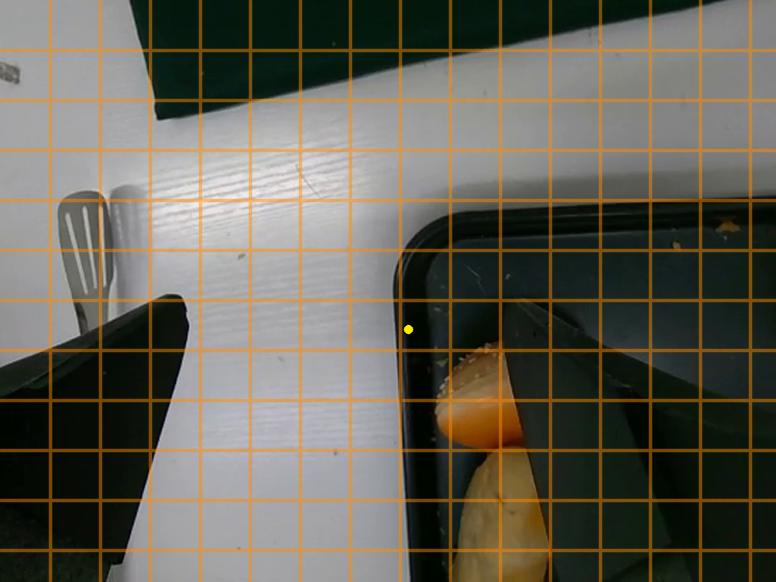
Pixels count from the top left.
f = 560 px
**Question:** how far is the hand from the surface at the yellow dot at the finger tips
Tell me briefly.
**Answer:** The distance from the fingertips to the surface at the yellow dot is 13.4 cm.

